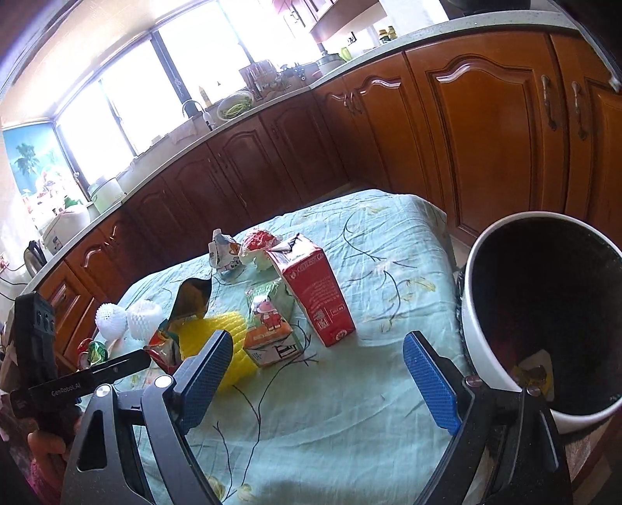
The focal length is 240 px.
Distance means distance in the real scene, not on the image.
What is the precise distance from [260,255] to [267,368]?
0.156 meters

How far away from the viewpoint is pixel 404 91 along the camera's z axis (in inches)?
22.65

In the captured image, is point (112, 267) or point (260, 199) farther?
point (260, 199)

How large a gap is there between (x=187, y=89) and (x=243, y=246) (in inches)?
81.71

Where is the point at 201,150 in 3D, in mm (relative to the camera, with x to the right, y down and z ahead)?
(-680, -692, 1188)

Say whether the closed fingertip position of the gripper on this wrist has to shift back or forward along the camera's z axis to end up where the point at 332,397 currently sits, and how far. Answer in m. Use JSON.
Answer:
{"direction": "forward", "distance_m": 0.030}

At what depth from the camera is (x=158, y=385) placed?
65mm

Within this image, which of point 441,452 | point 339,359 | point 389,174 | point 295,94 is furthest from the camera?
point 295,94

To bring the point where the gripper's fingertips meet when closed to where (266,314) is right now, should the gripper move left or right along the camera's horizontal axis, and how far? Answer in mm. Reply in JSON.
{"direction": "left", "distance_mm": 43}

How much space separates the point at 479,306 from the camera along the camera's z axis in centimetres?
13.7

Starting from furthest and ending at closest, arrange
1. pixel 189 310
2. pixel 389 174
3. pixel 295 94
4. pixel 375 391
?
pixel 295 94, pixel 389 174, pixel 189 310, pixel 375 391

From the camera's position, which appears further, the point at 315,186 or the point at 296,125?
the point at 315,186

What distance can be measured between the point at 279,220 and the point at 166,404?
54.7 centimetres

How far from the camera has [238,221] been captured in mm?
1481

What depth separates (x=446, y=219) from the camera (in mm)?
335

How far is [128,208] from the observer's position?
118.3 cm

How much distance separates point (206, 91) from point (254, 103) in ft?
1.604

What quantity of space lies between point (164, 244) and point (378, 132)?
144.4cm

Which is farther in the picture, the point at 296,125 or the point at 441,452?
the point at 296,125

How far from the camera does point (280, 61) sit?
133.5 cm

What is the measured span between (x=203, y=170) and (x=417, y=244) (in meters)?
1.399

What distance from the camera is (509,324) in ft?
0.616

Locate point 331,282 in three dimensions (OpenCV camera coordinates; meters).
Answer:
(0.011, 0.012, 0.172)

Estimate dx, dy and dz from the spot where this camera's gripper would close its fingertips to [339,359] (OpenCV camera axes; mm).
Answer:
(18, 39, 52)

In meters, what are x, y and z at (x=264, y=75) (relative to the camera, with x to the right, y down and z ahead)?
(-0.371, -1.383, 1.298)

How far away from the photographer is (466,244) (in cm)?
74.7

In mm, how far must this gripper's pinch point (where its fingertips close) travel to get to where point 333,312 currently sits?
56
